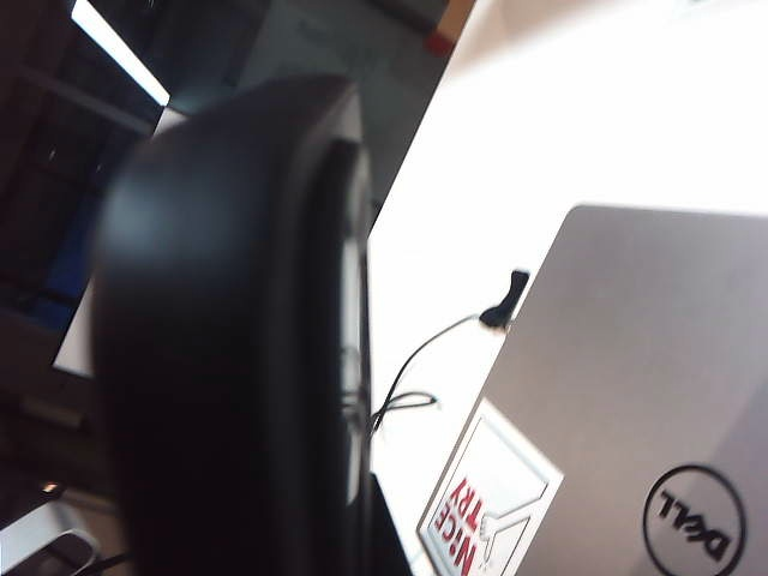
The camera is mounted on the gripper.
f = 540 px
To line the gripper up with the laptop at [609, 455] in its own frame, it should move 4 inches right and 4 inches down.
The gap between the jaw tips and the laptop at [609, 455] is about 7 inches.
